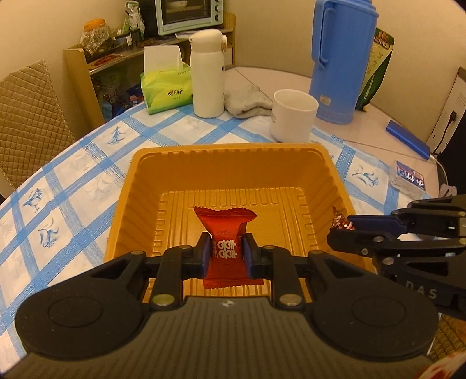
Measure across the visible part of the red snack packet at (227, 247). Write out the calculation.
True size ≈ 5.7 cm
Opposite edges: (224, 209), (232, 286)
Size in pixels = √((232 − 224)² + (286 − 209)²) = 77 px
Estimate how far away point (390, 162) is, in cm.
37.8
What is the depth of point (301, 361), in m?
0.035
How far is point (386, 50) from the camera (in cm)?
36.3
